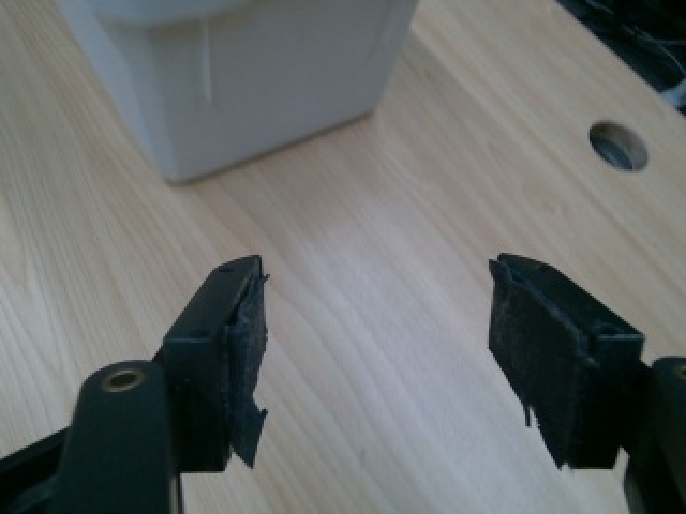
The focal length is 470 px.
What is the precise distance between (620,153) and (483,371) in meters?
0.24

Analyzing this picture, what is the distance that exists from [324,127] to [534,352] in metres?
0.24

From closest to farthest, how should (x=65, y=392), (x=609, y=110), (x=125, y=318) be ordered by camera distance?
(x=65, y=392) → (x=125, y=318) → (x=609, y=110)

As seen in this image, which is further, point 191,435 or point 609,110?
point 609,110

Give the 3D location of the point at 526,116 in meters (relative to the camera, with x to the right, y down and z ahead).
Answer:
(0.140, -0.108, 0.357)

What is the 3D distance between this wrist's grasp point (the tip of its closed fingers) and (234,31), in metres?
0.14

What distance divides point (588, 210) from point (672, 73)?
1608 millimetres

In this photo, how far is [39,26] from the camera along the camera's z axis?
30.6 centimetres

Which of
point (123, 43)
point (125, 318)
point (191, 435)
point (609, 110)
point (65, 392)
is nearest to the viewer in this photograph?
point (191, 435)

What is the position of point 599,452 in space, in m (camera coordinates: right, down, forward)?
(0.040, 0.031, 0.073)

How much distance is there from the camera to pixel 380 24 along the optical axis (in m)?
0.25

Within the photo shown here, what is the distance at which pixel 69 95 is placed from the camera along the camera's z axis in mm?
284

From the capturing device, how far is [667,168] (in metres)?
0.36

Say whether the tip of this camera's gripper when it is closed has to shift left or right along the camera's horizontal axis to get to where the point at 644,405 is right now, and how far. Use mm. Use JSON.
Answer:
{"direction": "right", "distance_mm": 36}

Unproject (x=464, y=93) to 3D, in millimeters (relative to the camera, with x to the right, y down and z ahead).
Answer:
(92, -125, 355)

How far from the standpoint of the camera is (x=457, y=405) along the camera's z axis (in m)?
0.24

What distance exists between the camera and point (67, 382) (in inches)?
8.37

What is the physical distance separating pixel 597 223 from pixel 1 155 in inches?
14.73

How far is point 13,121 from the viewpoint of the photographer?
0.27m

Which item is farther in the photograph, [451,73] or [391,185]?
[451,73]

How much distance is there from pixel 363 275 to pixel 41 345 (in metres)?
0.17

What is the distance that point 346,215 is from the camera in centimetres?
28.4

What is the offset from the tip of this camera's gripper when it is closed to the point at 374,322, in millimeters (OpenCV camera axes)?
(9, 29, 144)

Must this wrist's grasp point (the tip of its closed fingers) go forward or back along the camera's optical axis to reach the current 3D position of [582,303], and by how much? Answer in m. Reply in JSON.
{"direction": "back", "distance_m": 0.034}

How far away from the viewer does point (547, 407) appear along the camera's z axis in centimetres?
7.9

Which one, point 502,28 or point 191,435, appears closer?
point 191,435

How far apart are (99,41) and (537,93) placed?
0.31 m
